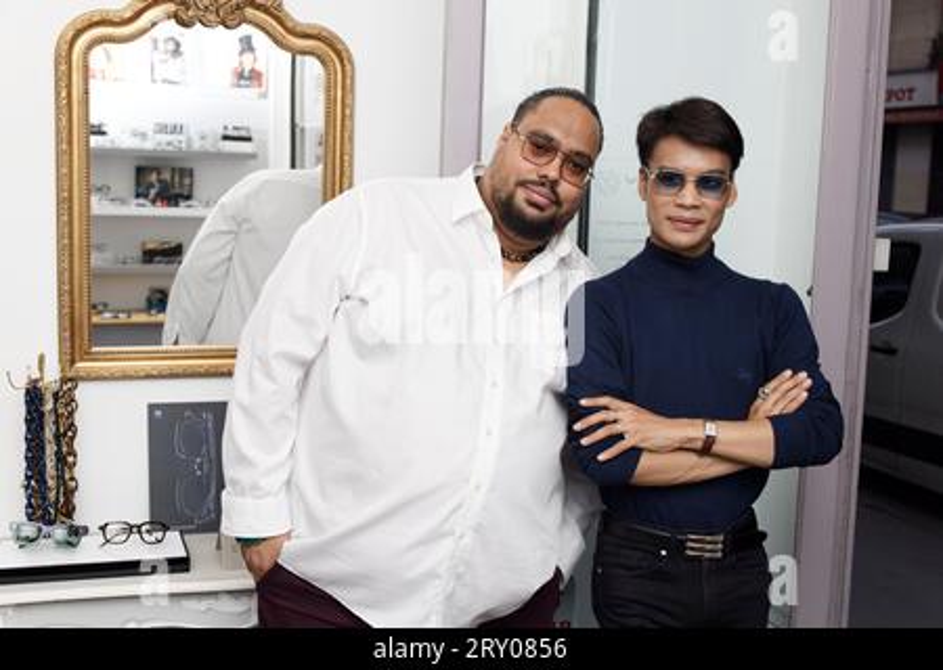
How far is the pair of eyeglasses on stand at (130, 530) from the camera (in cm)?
230.7
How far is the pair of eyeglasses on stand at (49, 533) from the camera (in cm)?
218.6
